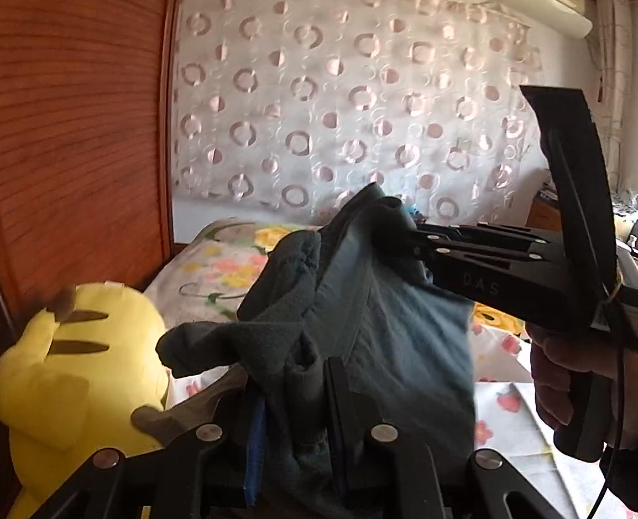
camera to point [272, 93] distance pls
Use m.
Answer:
I'd estimate 1.733m.
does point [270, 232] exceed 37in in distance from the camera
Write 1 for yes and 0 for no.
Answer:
1
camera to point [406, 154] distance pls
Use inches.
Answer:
74.4in.
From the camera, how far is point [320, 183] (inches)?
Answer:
Somewhere near 76.9in.
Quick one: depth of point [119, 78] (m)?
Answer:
Somewhere near 0.612m.
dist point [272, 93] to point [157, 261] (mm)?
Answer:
It comes to 1208mm.
